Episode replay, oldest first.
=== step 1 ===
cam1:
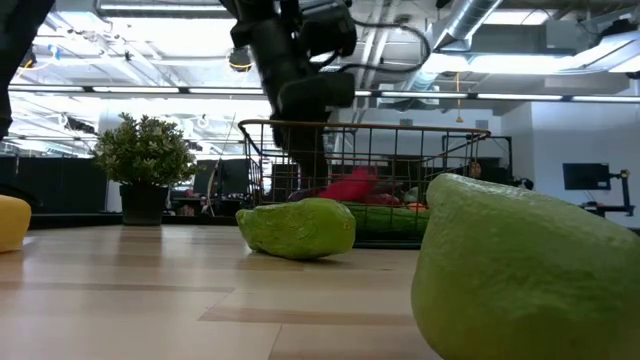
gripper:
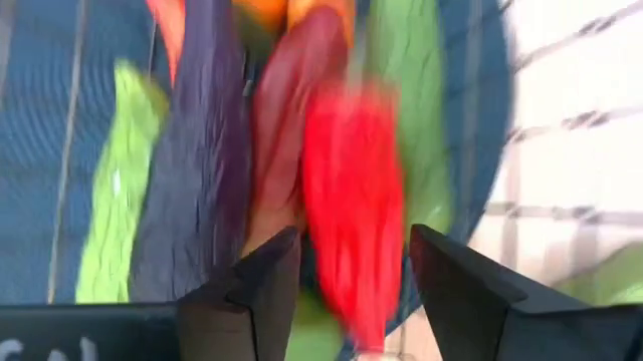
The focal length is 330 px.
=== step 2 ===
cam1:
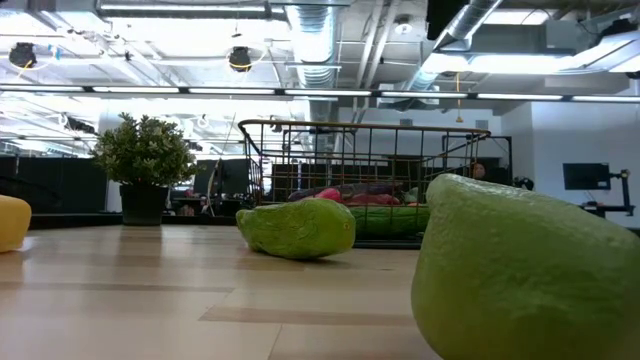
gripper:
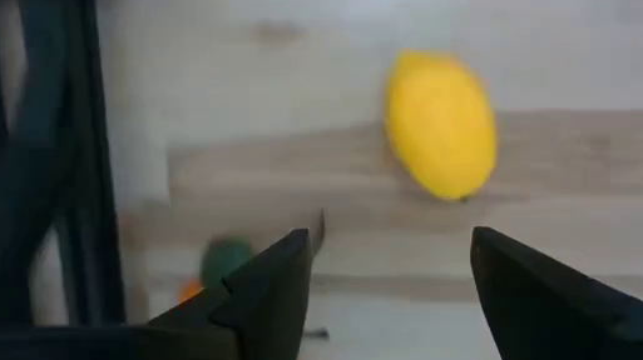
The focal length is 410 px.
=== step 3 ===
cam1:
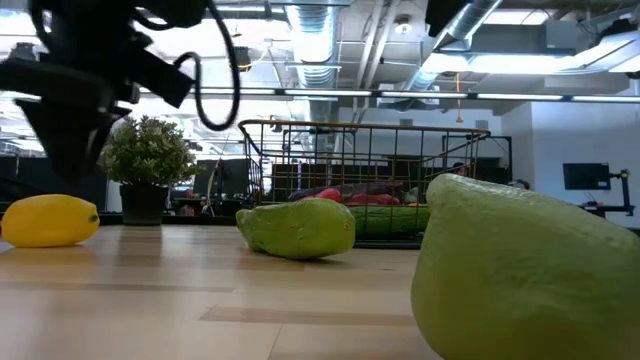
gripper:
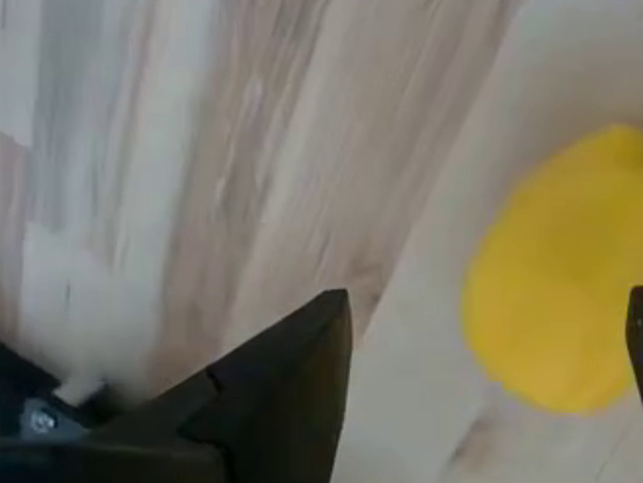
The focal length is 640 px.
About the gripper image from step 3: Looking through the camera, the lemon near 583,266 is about 142 millimeters away.
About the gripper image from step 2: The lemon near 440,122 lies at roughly 172 millimeters from the camera.
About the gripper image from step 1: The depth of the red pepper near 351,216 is 113 millimeters.
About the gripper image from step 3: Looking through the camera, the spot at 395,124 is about 167 millimeters away.
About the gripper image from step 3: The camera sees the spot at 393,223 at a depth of 181 millimeters.
